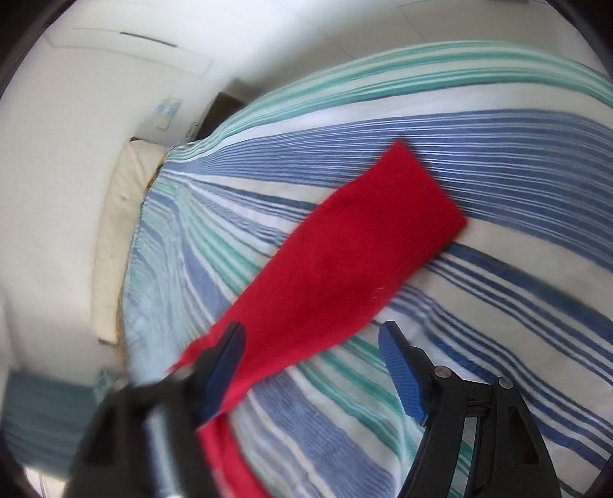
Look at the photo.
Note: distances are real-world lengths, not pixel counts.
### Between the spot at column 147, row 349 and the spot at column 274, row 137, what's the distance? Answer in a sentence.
The estimated distance from the spot at column 274, row 137 to the spot at column 147, row 349 is 149.8 cm.

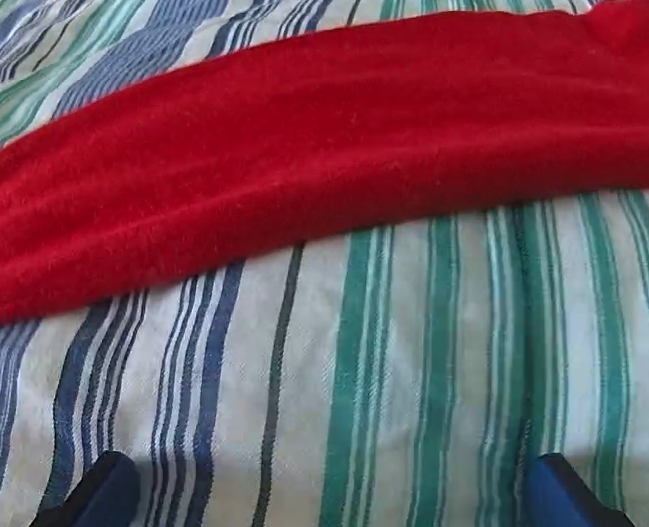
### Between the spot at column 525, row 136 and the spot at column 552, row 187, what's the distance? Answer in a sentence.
The estimated distance from the spot at column 552, row 187 to the spot at column 525, row 136 is 1.7 cm.

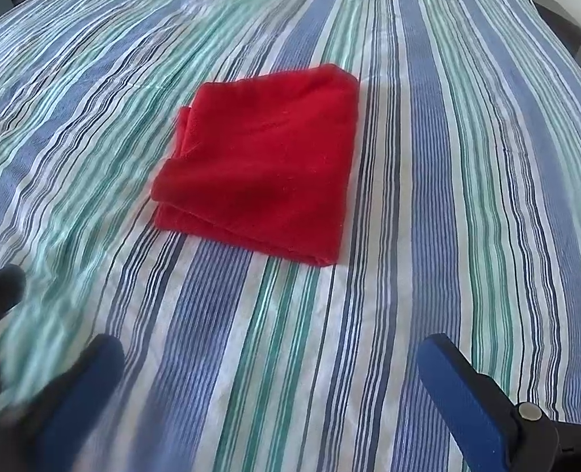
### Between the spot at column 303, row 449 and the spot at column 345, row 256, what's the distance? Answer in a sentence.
The estimated distance from the spot at column 345, row 256 to the spot at column 303, row 449 is 16.5 cm.

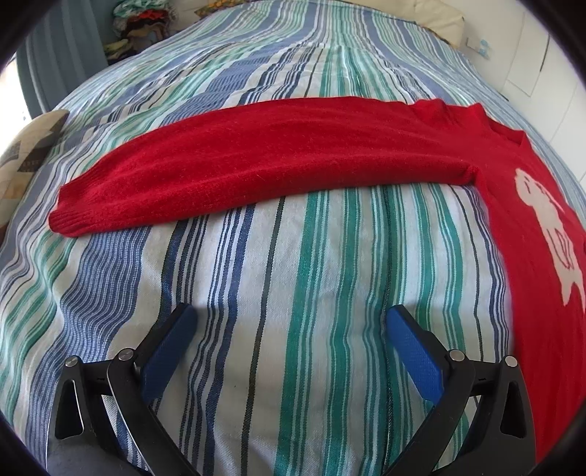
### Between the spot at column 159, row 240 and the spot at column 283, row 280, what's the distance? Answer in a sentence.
The estimated distance from the spot at column 283, row 280 to the spot at column 159, row 240 is 6.5 cm.

